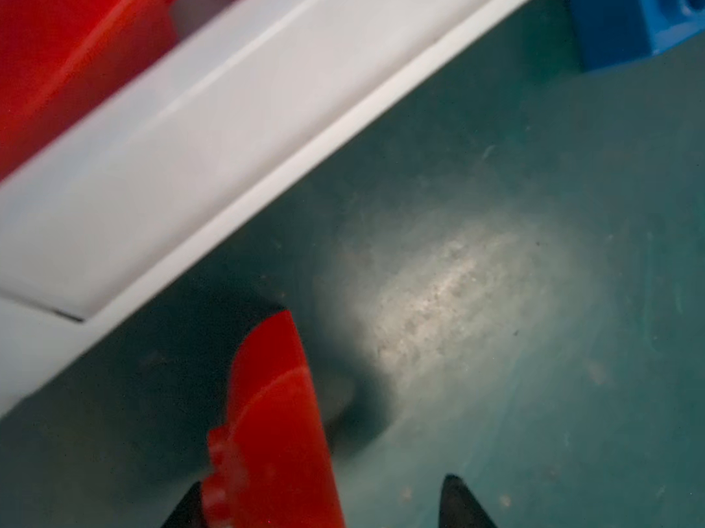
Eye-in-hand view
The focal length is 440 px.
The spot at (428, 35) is 3.6 centimetres above the table.
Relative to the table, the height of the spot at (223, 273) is 0.0 centimetres.
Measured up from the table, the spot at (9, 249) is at 4.4 centimetres.
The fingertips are 1.8 centimetres off the table.
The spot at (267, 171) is 3.7 centimetres above the table.
